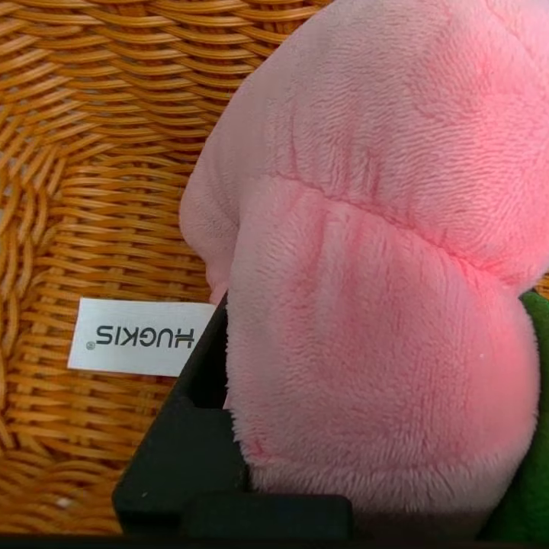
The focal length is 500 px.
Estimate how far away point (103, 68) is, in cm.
17.6
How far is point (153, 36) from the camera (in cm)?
16.2
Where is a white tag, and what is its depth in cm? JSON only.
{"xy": [138, 336], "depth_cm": 18.8}
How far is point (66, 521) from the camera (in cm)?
15.2
